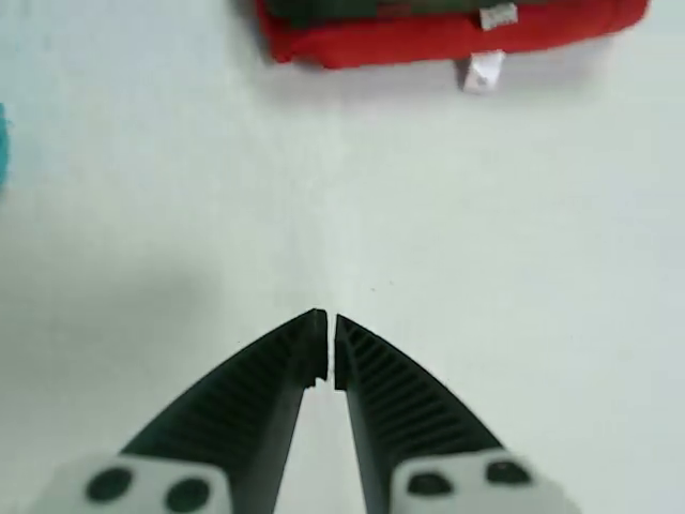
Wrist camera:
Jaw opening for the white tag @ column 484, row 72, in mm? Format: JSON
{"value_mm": 13}
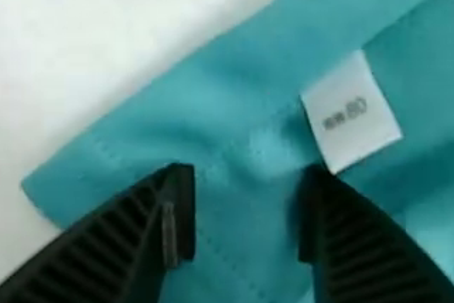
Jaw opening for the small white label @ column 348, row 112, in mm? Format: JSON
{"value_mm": 15}
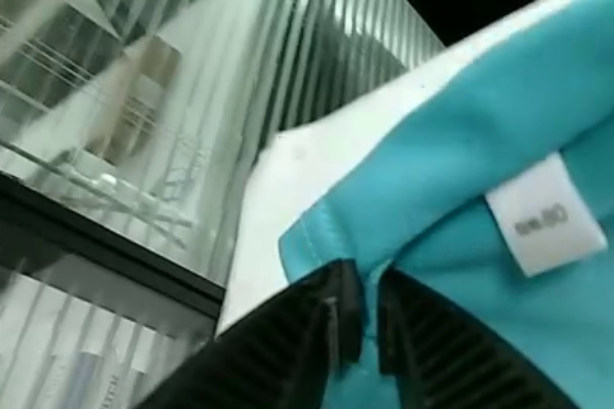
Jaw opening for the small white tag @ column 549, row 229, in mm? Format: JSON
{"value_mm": 16}
